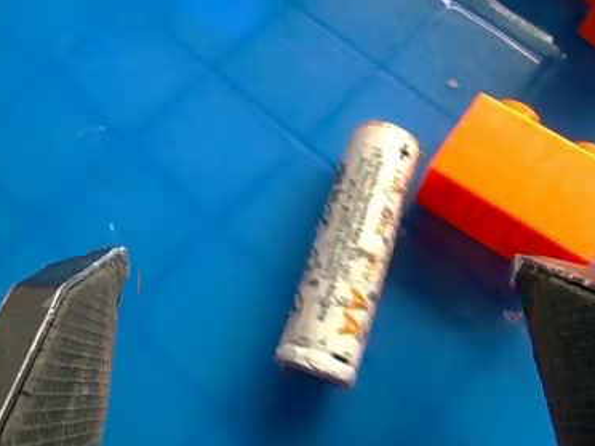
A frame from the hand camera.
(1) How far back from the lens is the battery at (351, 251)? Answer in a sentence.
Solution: Looking through the camera, the battery at (351, 251) is about 107 mm away.
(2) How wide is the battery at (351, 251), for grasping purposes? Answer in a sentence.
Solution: The real width of the battery at (351, 251) is roughly 13 mm.
